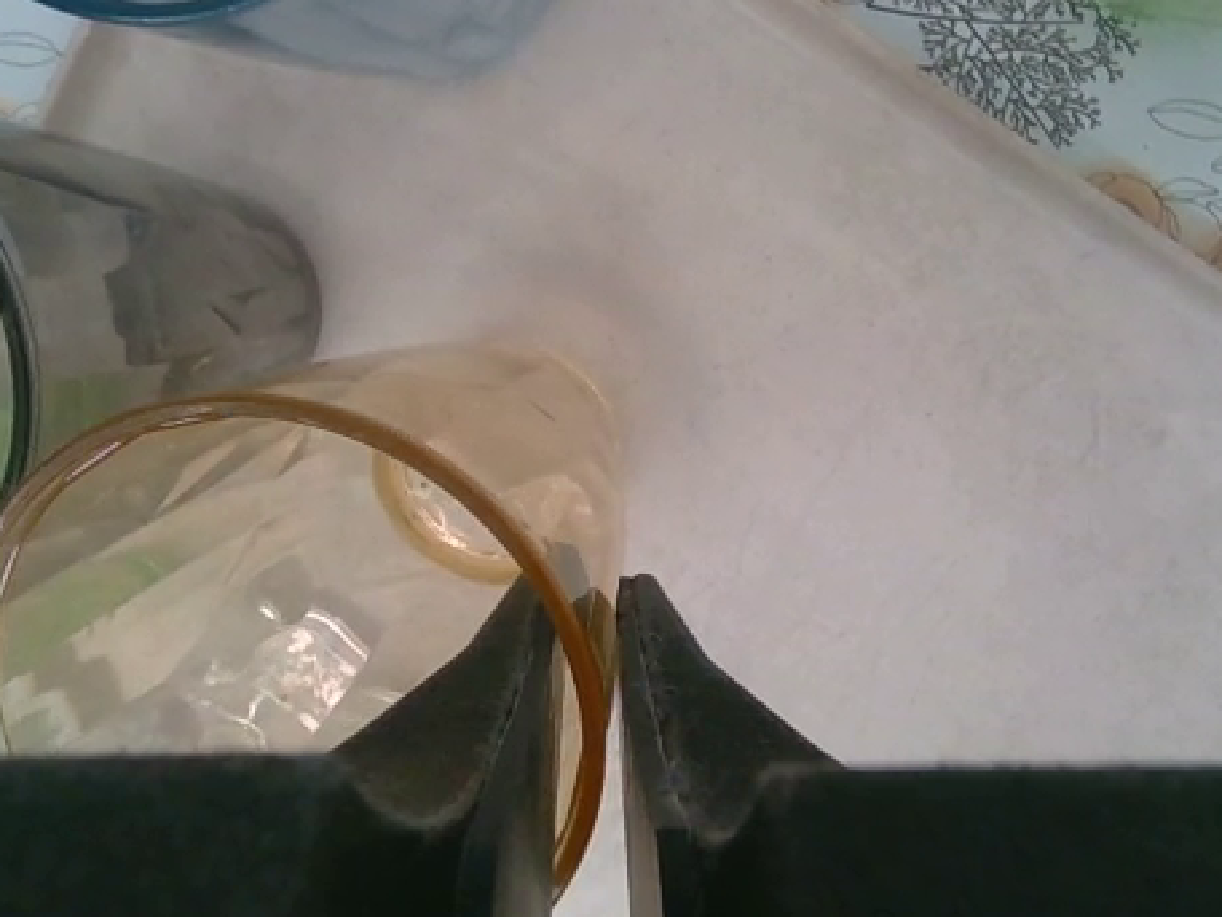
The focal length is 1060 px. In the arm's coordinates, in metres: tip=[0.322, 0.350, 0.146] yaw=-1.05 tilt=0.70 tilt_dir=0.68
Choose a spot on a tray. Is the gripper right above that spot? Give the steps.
Tray: at (992, 486)
Going straight down, the gripper lands at: (590, 592)
Offset right in the image ≈ 0.083 m
Offset up in the image ≈ -0.010 m (as if seen from straight overhead; perspective puts the point's pixel above the landing spot)
Image right, in the arm's axes = (cos(yaw), sin(yaw)) = (cos(-1.05), sin(-1.05)) = (0.498, -0.867)
Image up, in the arm's axes = (-sin(yaw), cos(yaw)) = (0.867, 0.498)
Move = offset right × image right + offset up × image up = 0.083 × (0.498, -0.867) + (-0.010) × (0.867, 0.498) = (0.033, -0.077) m
Target = tip + move = (0.322, 0.350) + (0.033, -0.077) = (0.355, 0.273) m
Length of the move = √(0.033² + (-0.077)²) = 0.084 m
Lined up (within 0.02 m)? 0.084 ≥ 0.02, so no
